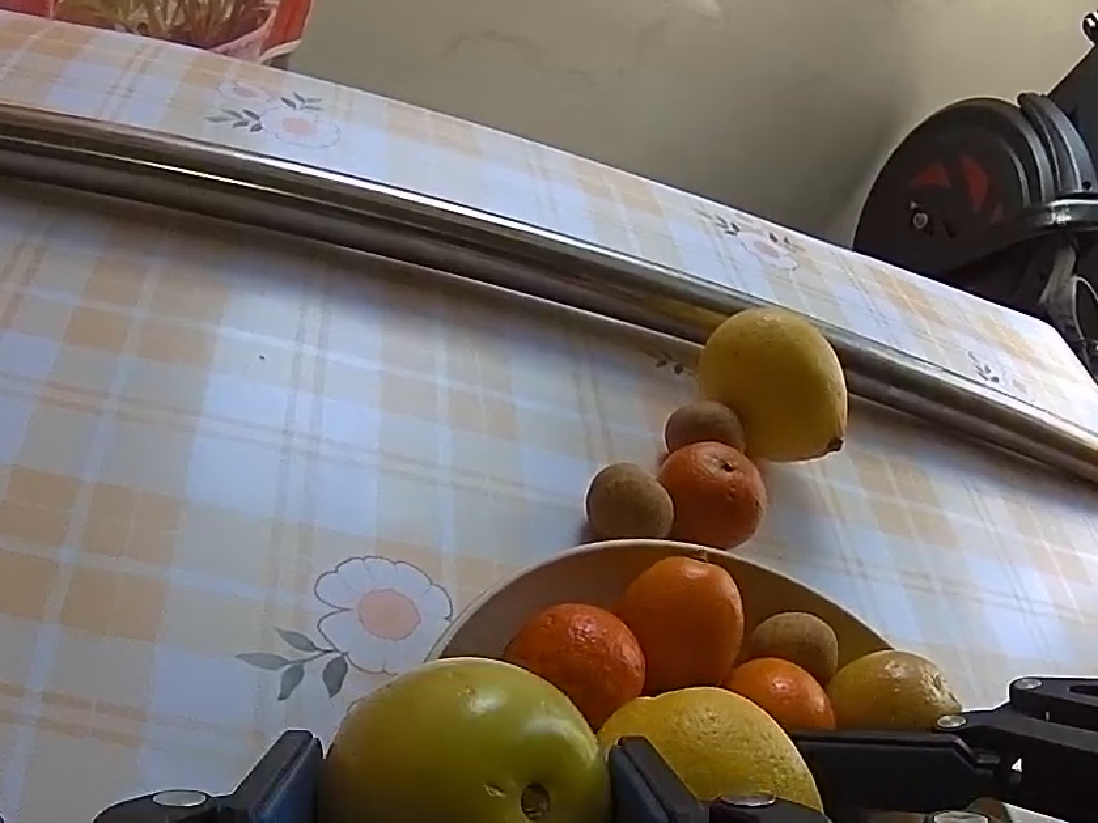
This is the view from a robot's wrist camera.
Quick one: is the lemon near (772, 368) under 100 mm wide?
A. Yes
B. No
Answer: A
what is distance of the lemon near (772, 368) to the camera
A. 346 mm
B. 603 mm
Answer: A
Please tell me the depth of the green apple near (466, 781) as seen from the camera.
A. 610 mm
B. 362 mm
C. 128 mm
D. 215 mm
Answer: C
